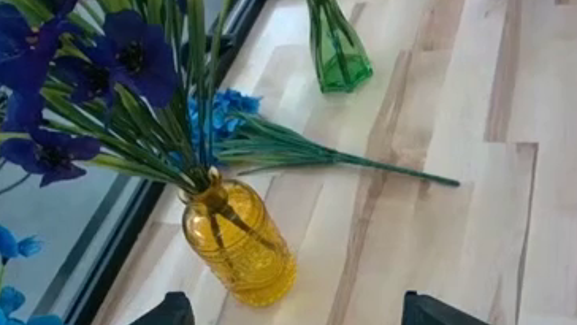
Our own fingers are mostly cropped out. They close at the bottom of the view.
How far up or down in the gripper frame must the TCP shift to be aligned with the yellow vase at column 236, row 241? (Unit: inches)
down 3 in
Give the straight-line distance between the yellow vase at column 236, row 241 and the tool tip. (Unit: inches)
about 11 in
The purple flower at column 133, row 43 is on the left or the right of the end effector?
left
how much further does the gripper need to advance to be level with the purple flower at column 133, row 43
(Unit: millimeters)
about 106 mm
